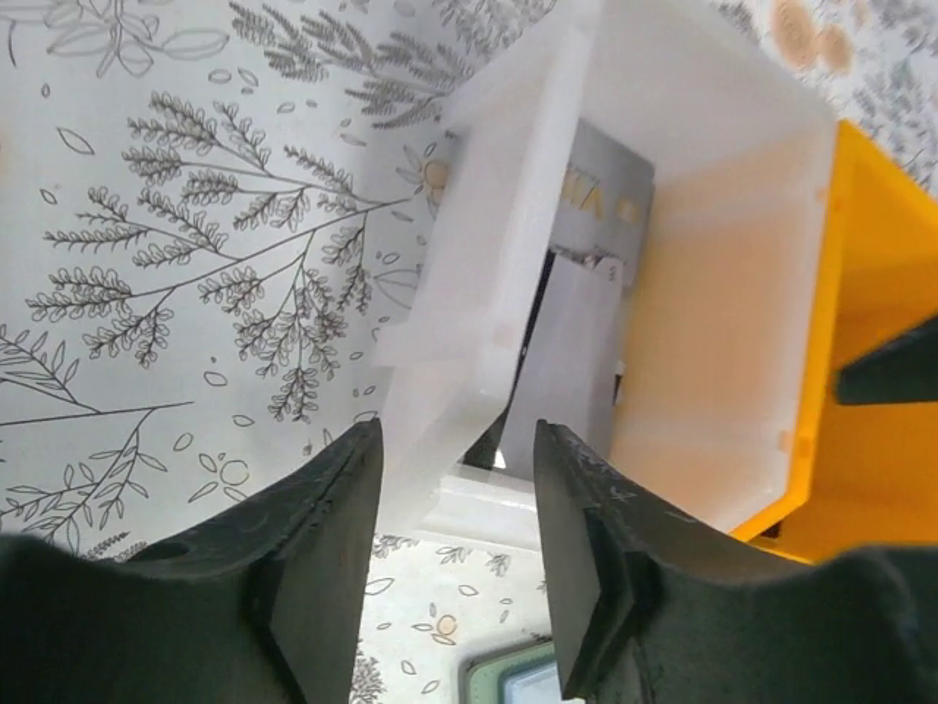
### how far till the fingertips are even with the white bin @ column 642, row 66
Use inches. Round it.
about 5 inches

### Left or right: where is the white bin @ column 642, row 66 relative to the jaws?
right

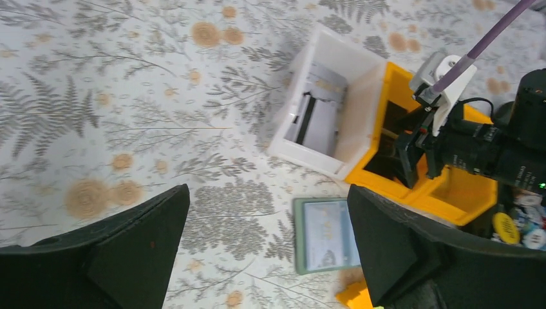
### how far till the fingertips are even with the white bin @ column 332, row 51
Use inches. Round it.
about 12 inches

### Left or right: where is the white bin @ column 332, row 51 relative to the jaws?
right

